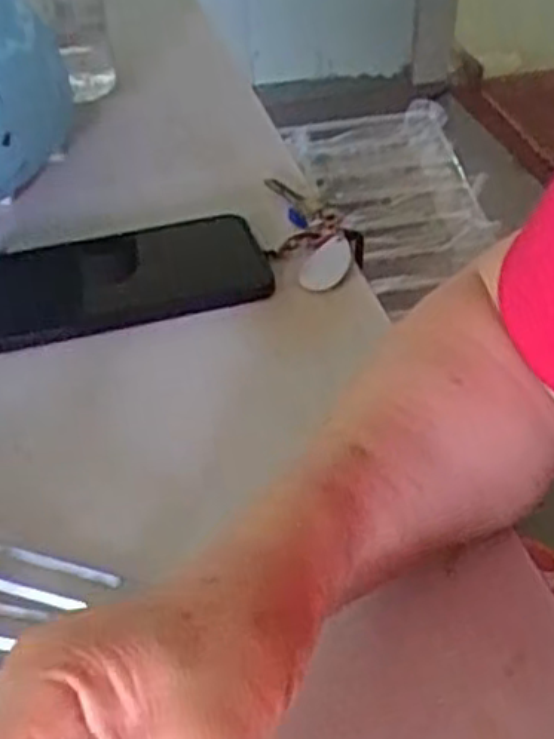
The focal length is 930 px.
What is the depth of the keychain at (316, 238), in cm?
59.8
